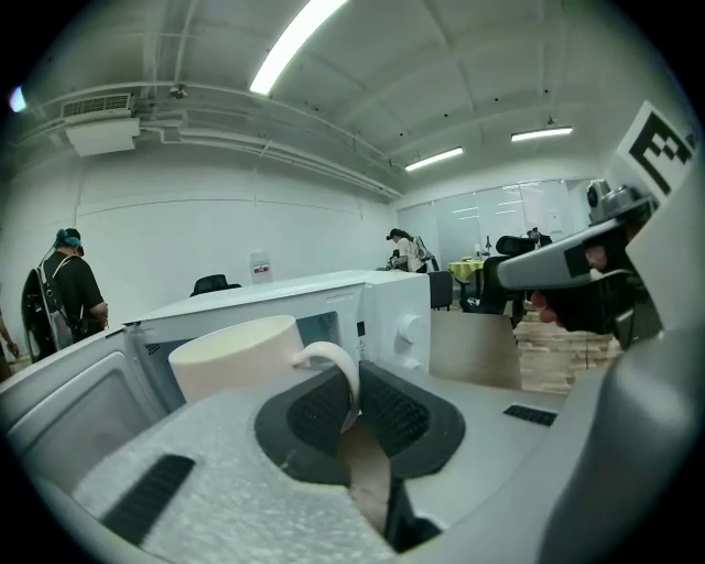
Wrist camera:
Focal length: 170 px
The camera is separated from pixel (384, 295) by 8.5 in.
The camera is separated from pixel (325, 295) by 8.5 in.
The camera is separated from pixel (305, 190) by 108.3 in.
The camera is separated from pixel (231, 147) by 59.5 in.
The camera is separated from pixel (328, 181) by 123.8 in.
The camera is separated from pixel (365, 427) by 9.5 in.
